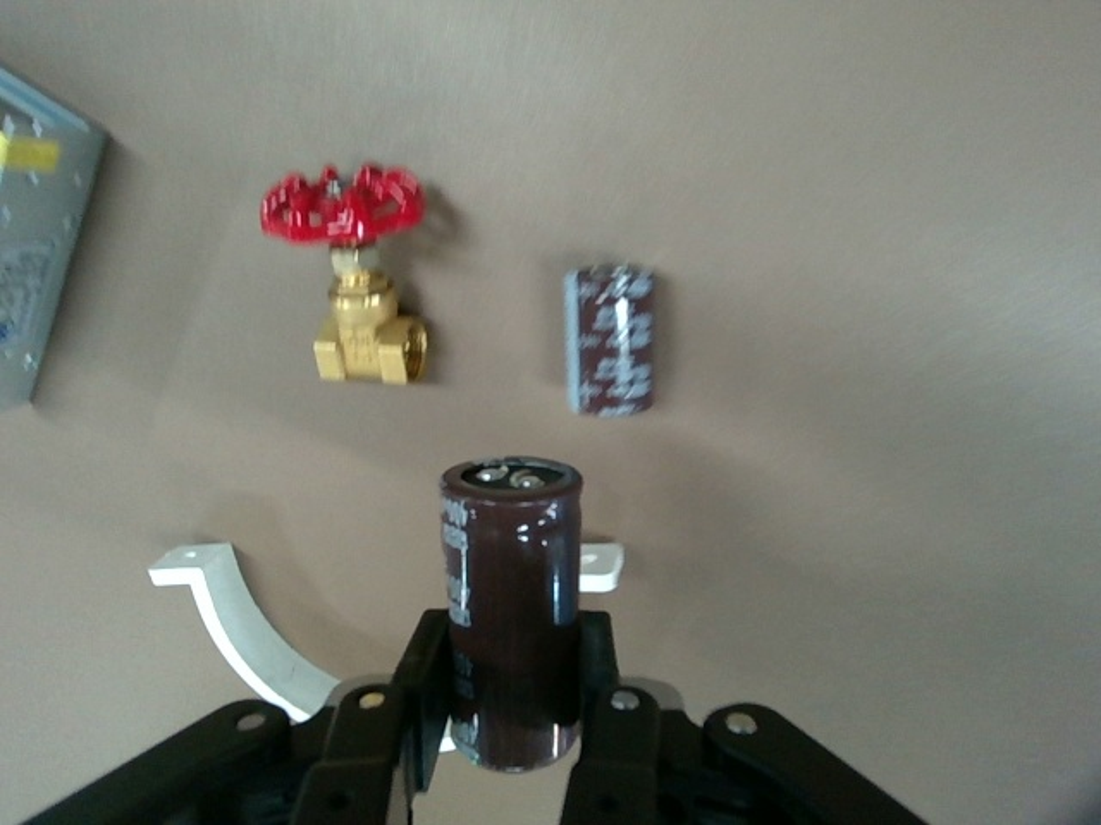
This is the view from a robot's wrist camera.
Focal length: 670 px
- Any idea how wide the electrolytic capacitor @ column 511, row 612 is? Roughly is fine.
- 3 cm
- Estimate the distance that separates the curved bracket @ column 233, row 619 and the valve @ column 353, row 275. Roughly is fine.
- 17 cm
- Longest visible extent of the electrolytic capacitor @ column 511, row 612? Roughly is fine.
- 7 cm
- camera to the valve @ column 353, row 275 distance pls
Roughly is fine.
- 22 cm
